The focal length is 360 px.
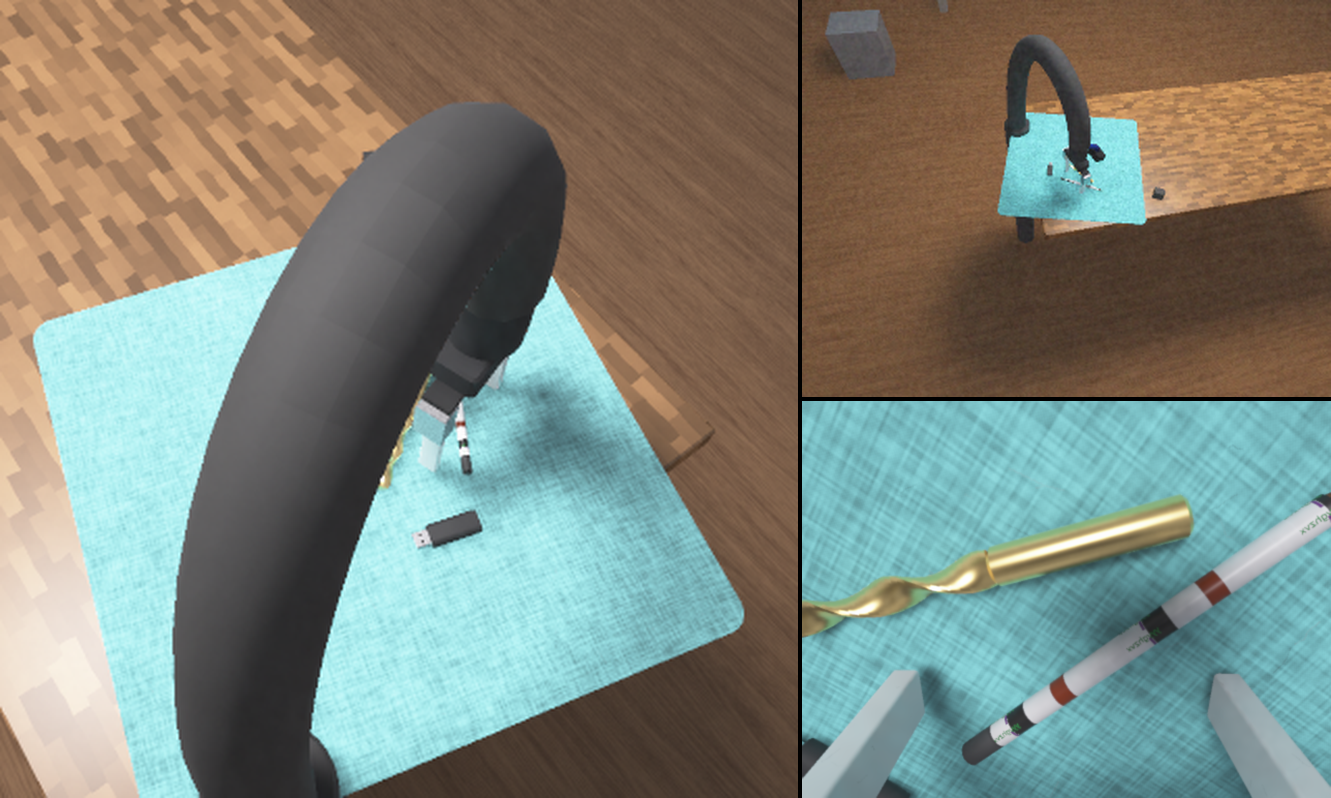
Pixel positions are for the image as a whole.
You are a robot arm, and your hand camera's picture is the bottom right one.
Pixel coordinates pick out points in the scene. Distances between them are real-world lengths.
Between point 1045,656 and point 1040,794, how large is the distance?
56mm

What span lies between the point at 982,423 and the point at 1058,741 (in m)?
0.100

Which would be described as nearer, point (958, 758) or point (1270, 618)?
point (1270, 618)

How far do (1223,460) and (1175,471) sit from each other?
12mm

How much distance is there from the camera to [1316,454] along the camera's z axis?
3.50 inches

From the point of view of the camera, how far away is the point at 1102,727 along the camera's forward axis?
0.119 m

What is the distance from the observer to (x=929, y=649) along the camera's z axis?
4.43 inches

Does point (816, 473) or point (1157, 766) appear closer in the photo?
point (816, 473)

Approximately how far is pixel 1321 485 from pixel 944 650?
115mm

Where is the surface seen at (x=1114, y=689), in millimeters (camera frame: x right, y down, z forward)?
(15, 28, 114)

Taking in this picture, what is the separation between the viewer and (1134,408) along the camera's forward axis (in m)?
0.088

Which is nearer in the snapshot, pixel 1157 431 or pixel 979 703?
pixel 1157 431

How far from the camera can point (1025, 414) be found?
8.9cm

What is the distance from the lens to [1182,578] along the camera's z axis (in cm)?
10.1

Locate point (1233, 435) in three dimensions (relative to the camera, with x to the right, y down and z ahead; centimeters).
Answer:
(4.1, -4.0, 8.8)

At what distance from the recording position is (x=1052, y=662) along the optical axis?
0.112 meters

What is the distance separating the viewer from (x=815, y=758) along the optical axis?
0.120m
